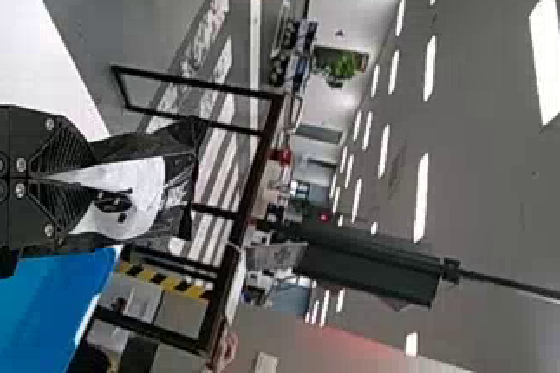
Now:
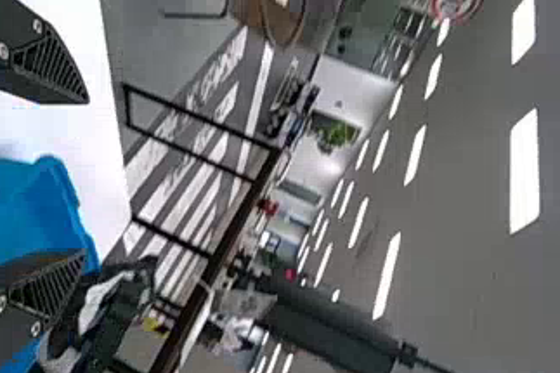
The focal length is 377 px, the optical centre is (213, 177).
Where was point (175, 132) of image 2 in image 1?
[178, 103]
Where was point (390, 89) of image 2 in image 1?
[392, 5]
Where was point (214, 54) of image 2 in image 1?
[198, 14]
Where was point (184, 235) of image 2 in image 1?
[211, 203]
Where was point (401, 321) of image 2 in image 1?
[444, 239]
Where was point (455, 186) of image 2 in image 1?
[477, 91]
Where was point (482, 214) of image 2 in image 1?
[511, 113]
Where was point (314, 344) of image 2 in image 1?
[357, 279]
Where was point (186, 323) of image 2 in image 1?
[224, 285]
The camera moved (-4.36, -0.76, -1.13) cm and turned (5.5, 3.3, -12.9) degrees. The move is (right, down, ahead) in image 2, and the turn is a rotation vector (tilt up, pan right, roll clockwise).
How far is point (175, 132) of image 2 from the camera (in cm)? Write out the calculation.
Same point in image 1: (178, 103)
Lens distortion: small
Without the rotation = (178, 103) rotated by (-5.5, -3.3, 12.9) degrees = (170, 131)
Disparity in x = 170 − 175 = -5 px, too small to triangulate
Depth by eye ≈ 318.8 cm
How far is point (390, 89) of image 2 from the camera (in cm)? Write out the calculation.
Same point in image 1: (392, 5)
Lens distortion: small
Without the rotation = (392, 5) rotated by (-5.5, -3.3, 12.9) degrees = (389, 89)
Disparity in x = 389 − 390 = -1 px, too small to triangulate
Depth by eye ≈ 935.2 cm
